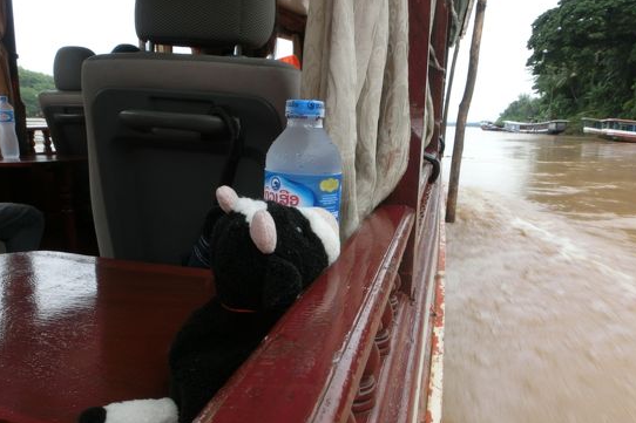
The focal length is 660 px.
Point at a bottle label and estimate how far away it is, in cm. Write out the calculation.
Location: (304, 190)
Endpoints: (264, 184), (339, 195)
Size in the image = sqrt((339 - 264)^2 + (195 - 184)^2) = 76 px
Actual size: about 6.4 cm
Distance from the camera = focal length * actual size / size in the image = 660 * 6.4 / 76 = 55.6 cm
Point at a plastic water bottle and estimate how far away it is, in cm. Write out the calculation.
Location: (304, 161)
Endpoints: (302, 100), (305, 205)
Size in the image = sqrt((305 - 302)^2 + (205 - 100)^2) = 105 px
Actual size: about 9.3 cm
Distance from the camera = focal length * actual size / size in the image = 660 * 9.3 / 105 = 58.5 cm
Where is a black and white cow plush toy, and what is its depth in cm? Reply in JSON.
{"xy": [234, 313], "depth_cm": 46.2}
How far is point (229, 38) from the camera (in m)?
0.734
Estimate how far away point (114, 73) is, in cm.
75.8
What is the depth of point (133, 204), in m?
0.829
